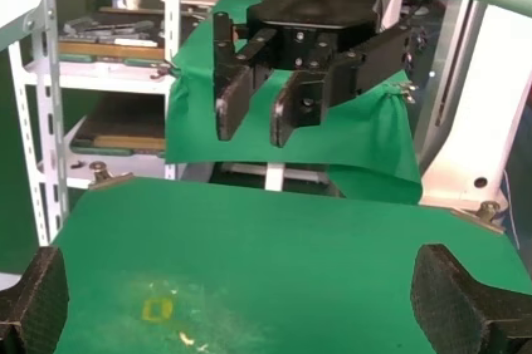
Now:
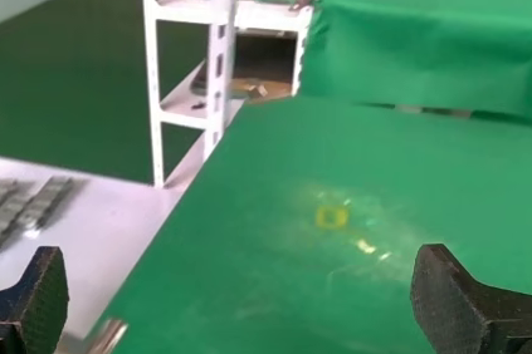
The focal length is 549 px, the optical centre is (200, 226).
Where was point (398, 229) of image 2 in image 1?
[218, 317]
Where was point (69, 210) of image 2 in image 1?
out of view
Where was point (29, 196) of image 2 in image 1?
out of view
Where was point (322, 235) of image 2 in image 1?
[145, 330]
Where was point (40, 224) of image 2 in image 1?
out of view
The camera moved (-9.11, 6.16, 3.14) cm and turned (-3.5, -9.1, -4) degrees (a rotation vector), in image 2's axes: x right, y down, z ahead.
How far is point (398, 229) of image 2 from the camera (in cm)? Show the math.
In image 1: (218, 317)
Lens distortion: small
Corrected for the turn = (218, 317) rotated by (3.5, 9.1, 4) degrees = (301, 288)
Disparity in x = 301 − 398 = -97 px
Pixels from centre = 301 − 200 = 101 px
Depth = (focal length × move right − pixels from centre × move ahead) / disparity = (549 × (-9.11) − 101 × 3.14) / (-97) = (-5001.39 − 317.14) / (-97) = -5318.53 / (-97) = 54.8 cm
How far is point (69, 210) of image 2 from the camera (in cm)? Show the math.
In image 1: out of view, so can't triangulate
Depth by eye ≈ 75.6 cm
